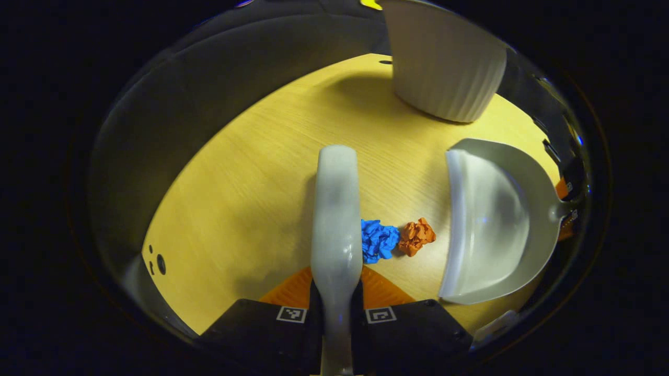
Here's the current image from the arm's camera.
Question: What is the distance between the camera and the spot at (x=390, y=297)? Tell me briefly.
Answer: Estimated at 8.1 centimeters.

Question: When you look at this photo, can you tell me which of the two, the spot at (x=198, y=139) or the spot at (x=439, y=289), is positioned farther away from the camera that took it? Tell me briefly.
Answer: The spot at (x=198, y=139) is deeper.

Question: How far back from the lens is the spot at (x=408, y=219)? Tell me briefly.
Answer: It's roughly 15.4 centimeters from the lens.

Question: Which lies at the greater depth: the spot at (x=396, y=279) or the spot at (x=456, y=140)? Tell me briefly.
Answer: Probably the spot at (x=456, y=140).

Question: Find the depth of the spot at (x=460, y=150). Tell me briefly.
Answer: Close to 16.8 centimeters.

